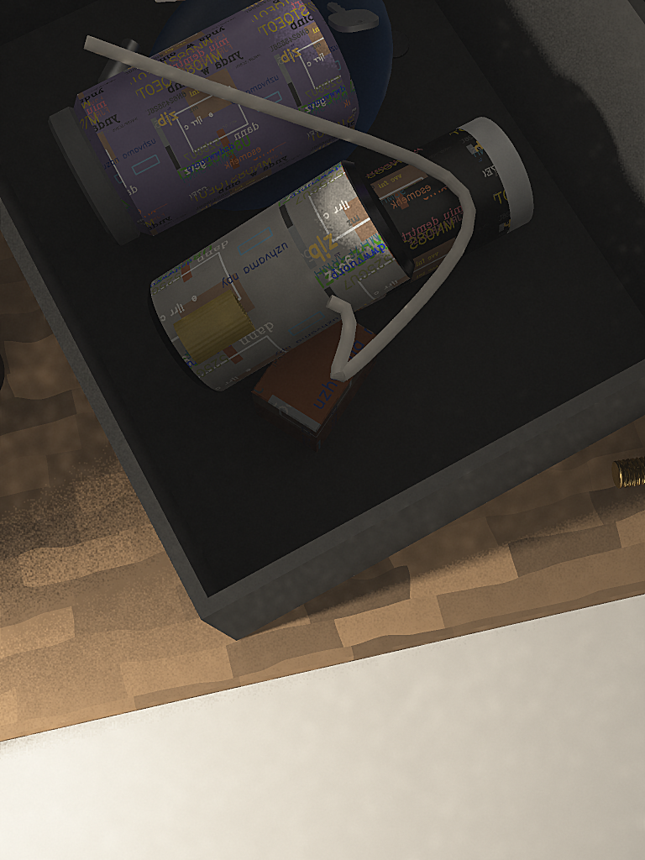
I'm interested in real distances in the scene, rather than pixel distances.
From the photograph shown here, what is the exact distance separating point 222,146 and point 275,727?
33.64 inches

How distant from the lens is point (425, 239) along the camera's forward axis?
568mm

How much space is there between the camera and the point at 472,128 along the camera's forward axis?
580 mm

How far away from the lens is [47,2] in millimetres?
648

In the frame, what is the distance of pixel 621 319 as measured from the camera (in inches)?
24.23

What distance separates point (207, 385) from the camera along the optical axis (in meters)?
0.527

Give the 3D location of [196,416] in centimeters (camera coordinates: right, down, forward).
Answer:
(-7.2, -0.8, 60.2)

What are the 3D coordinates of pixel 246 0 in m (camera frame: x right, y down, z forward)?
(-0.046, -0.259, 0.637)

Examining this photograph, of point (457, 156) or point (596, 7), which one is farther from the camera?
point (457, 156)

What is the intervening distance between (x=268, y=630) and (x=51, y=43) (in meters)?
0.387

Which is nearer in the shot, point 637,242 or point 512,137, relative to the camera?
point 637,242

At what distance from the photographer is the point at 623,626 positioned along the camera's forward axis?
126.2cm

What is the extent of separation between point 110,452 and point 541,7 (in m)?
0.334

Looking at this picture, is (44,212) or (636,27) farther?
(44,212)

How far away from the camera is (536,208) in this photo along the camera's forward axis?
2.076 feet

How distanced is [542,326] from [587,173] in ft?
0.291

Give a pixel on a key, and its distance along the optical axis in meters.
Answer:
(351, 18), 0.584 meters

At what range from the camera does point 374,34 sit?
23.29 inches
